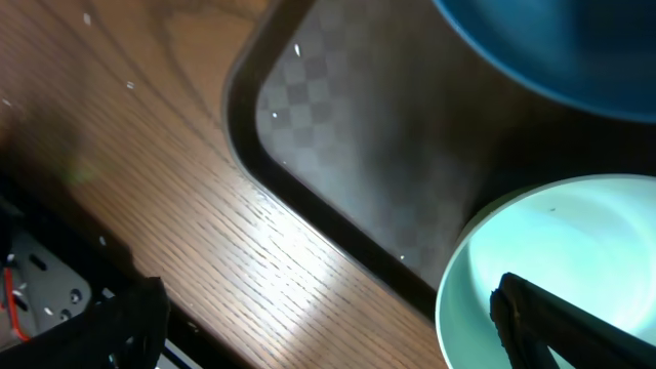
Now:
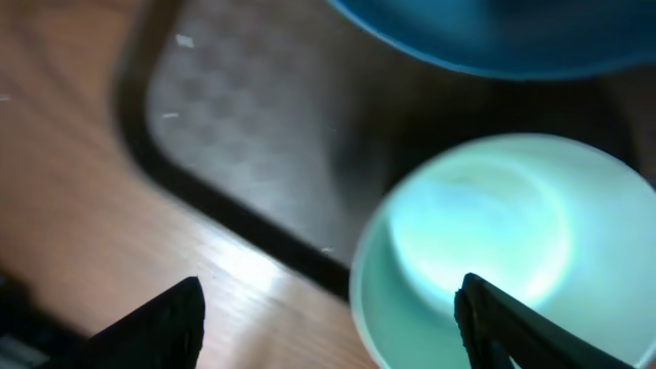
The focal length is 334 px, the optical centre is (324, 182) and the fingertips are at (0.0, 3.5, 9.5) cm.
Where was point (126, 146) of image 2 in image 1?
[229, 139]
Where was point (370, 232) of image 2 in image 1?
[456, 252]
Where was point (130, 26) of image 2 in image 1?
[250, 33]
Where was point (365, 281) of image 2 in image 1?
[444, 298]
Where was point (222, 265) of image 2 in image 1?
[297, 258]
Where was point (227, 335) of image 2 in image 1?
[291, 322]
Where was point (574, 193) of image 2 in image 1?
out of view
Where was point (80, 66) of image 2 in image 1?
[202, 65]
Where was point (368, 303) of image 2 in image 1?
[444, 318]
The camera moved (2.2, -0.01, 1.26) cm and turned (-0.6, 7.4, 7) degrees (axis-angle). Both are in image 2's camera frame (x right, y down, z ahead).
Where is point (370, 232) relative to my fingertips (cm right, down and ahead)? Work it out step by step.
Same point in image 1: (456, 252)
Lens distortion: small
Without the rotation = (456, 252) rotated by (0.6, -7.4, -7) degrees = (415, 232)
Shift in x = 415 - 370 = 45 px
Pixels from centre = 415 - 324 = 91 px
Depth = (focal length * move right - pixels from centre * move ahead) / shift = (334 * 2.2 - 91 * 1.26) / 45 = (734.8 - 114.66) / 45 = 620.14 / 45 = 13.8 cm
Right of the camera = (x - centre x) * depth / focal length = (370 - 324) * 13.8 / 334 = 1.9 cm
Down from the camera = (y - centre y) * depth / focal length = (232 - 182) * 13.8 / 334 = 2.1 cm
From the fingertips = (right, down, depth) - fingertips = (1.9, 2.1, 13.8) - (0.0, 3.5, 9.5) = (1.9, -1.4, 4.3) cm
Would the fingertips close on that exact spot? no
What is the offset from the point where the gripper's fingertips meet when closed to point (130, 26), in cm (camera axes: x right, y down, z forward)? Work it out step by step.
Same point in image 1: (250, 33)
Lens distortion: small
Without the rotation = (250, 33) rotated by (0.6, -7.4, -7) degrees = (184, 36)
Shift in x = 184 - 130 = 54 px
Pixels from centre = 184 - 324 = -140 px
Depth = (focal length * move right - pixels from centre * move ahead) / shift = (334 * 2.2 - (-140) * 1.26) / 54 = (734.8 - (-176.4)) / 54 = 911.2 / 54 = 16.9 cm
Right of the camera ≈ -10.0 cm
Down from the camera ≈ -8.0 cm
From the fingertips = (right, down, depth) - fingertips = (-10.0, -8.0, 16.9) - (0.0, 3.5, 9.5) = (-10.0, -11.5, 7.4) cm
Would the fingertips close on that exact spot? no
